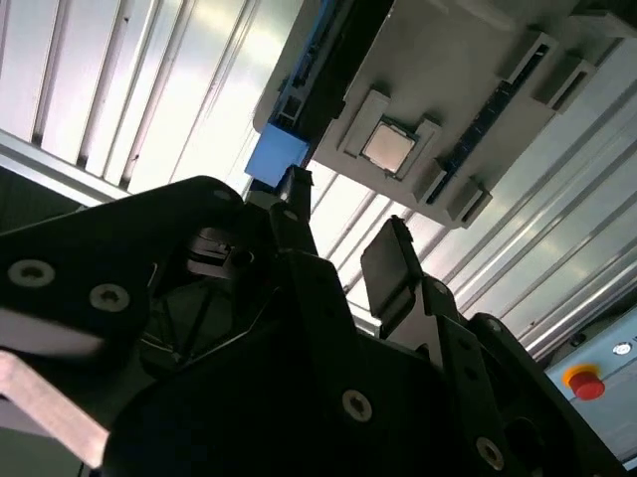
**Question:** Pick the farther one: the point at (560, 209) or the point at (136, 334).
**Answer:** point at (560, 209)

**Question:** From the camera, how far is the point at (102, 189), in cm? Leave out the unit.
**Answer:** 36.6

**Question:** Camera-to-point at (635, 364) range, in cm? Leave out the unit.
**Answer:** 39.9

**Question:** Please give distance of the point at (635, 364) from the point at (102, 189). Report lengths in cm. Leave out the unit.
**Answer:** 55.6

